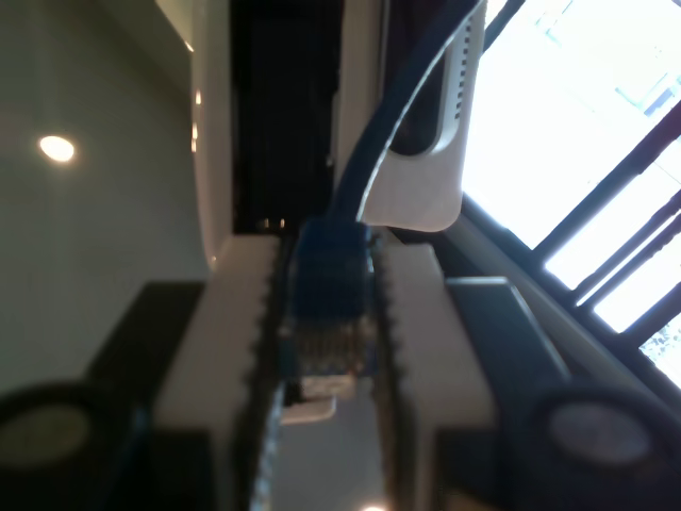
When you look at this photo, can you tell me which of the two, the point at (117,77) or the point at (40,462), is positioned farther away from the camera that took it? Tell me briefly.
the point at (117,77)
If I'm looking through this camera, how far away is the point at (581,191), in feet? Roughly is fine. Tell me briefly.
8 feet, roughly.
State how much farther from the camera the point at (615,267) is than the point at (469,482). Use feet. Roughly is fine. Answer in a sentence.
It's 8 feet farther away.
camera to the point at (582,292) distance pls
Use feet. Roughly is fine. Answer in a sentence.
It's roughly 9 feet from the lens.
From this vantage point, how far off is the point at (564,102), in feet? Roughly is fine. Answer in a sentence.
It's roughly 8 feet from the lens.
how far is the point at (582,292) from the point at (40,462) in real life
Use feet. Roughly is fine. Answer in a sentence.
I'd say 9 feet.
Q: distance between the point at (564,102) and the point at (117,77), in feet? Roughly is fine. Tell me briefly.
About 6 feet, straight-line.
